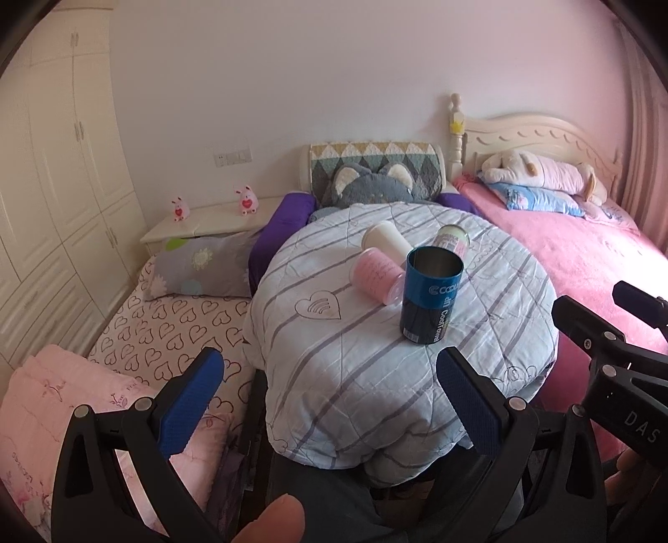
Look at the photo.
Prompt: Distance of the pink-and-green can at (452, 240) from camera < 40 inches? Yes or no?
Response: yes

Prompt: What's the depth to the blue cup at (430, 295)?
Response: ~10.1 inches

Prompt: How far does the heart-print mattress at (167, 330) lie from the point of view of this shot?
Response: ~37.2 inches

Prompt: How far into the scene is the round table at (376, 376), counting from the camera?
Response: ~11.0 inches

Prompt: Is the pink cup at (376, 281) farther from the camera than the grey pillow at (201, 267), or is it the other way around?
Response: the grey pillow

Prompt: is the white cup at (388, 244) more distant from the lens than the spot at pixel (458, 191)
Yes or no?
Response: no

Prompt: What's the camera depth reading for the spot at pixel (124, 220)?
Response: ~57.6 inches

